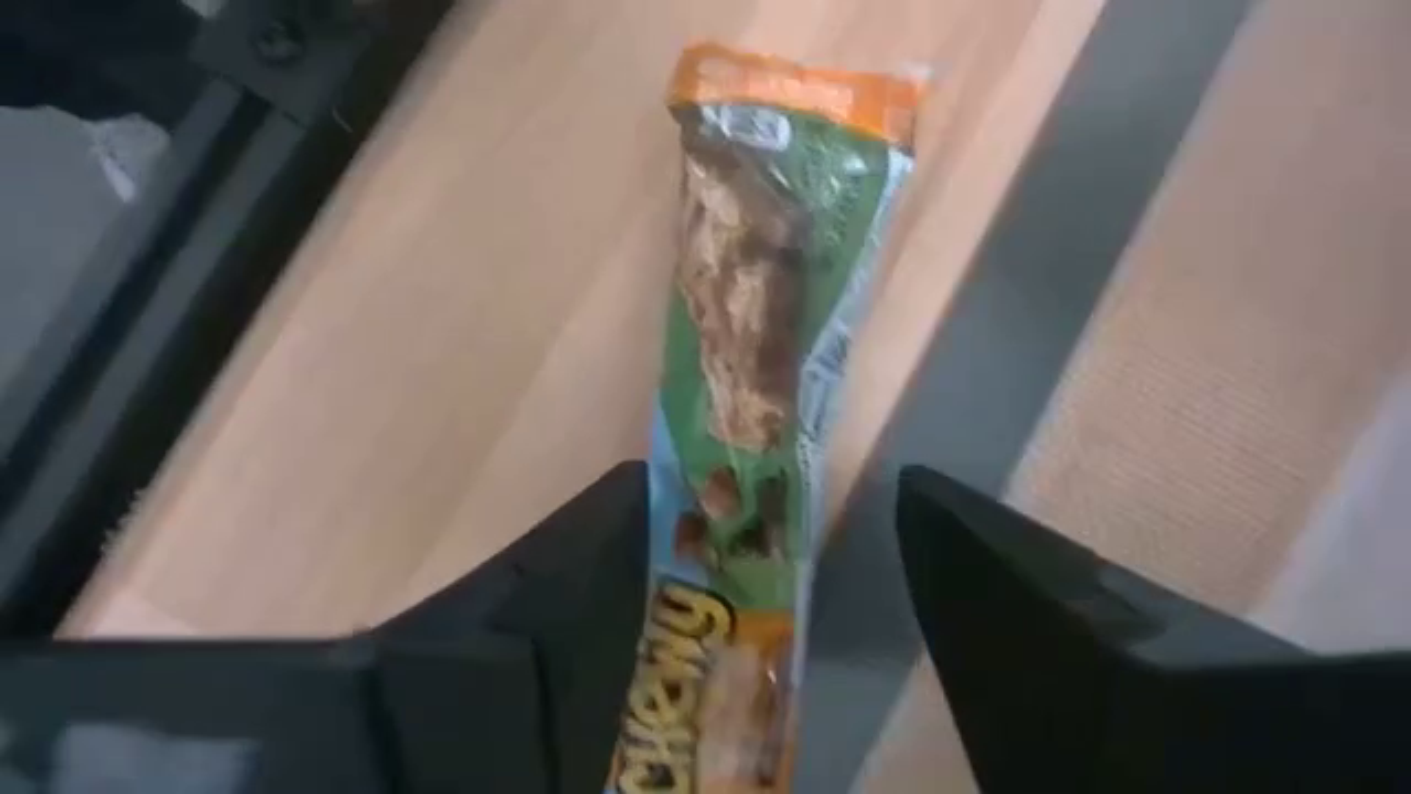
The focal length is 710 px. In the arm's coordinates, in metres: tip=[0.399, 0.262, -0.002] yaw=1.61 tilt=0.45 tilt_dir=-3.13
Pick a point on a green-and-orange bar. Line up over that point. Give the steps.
Green-and-orange bar: pixel (757, 378)
Going straight down, the gripper lands at: (771, 512)
Error right in the picture ≈ -0.003 m
Error up in the picture ≈ 0.018 m
Picture right, in the arm's axes = (cos(yaw), sin(yaw)) = (cos(1.61), sin(1.61)) = (-0.039, 0.999)
Picture up, in the arm's axes = (-sin(yaw), cos(yaw)) = (-0.999, -0.039)
Move = error right * picture right + error up * picture up = -0.003 * (-0.039, 0.999) + 0.018 * (-0.999, -0.039) = (-0.018, -0.004) m
Target = tip + move = (0.399, 0.262) + (-0.018, -0.004) = (0.381, 0.258) m
Distance to move = sqrt((-0.018)^2 + (-0.004)^2) = 0.018 m
Already lined up (within 0.02 m)? 0.018 < 0.02, so yes
